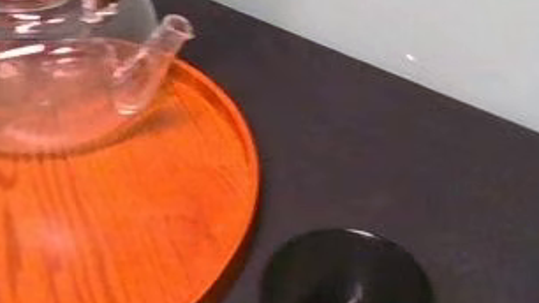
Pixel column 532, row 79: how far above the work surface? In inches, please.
about 1.1 in
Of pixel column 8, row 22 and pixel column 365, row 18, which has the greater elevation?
pixel column 8, row 22
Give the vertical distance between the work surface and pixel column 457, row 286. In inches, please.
about 0.0 in
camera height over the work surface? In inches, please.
about 9.7 in
